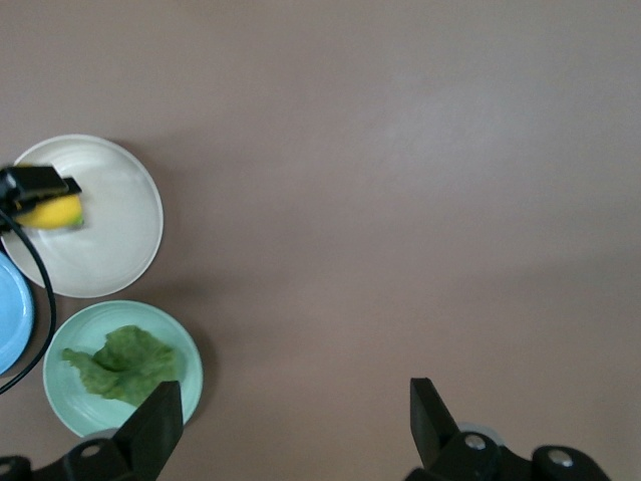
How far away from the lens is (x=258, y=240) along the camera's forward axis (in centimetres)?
50.4

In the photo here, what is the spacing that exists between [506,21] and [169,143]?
0.453m

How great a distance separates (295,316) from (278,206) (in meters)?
0.147

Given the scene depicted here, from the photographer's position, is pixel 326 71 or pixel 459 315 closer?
pixel 326 71

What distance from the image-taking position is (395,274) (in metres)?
0.513

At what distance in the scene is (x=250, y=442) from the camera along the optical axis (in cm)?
52.9

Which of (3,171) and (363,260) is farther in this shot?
(363,260)

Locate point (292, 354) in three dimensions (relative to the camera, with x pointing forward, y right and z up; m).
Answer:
(0.520, -0.038, -0.153)

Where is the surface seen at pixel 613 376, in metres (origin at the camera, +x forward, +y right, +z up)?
(0.533, 0.409, -0.189)

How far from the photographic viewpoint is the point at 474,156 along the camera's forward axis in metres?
0.501

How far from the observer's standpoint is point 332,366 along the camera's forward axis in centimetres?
52.2

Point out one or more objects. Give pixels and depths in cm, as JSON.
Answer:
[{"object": "held lemon", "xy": [50, 211], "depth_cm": 43.7}, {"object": "lettuce", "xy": [125, 363], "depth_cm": 50.1}, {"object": "mint plate", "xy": [179, 345], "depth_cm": 49.7}, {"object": "beige plate", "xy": [115, 226], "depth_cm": 49.4}]

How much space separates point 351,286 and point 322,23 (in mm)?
334

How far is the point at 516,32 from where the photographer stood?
488mm

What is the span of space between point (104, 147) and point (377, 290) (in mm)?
385

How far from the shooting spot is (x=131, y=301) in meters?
0.480

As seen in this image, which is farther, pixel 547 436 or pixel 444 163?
pixel 547 436

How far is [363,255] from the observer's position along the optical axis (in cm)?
51.0
